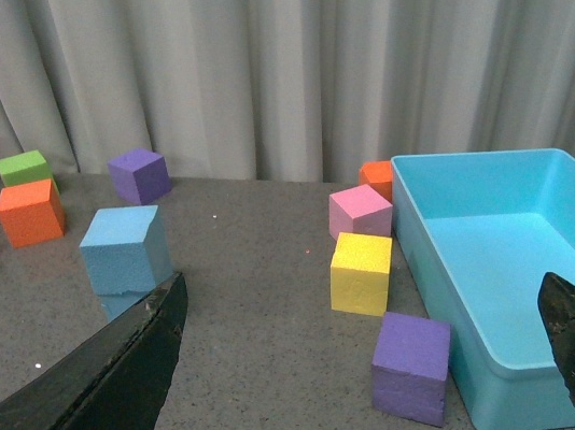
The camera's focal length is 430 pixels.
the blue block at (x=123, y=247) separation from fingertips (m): 0.34
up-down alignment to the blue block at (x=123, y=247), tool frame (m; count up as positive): -0.17
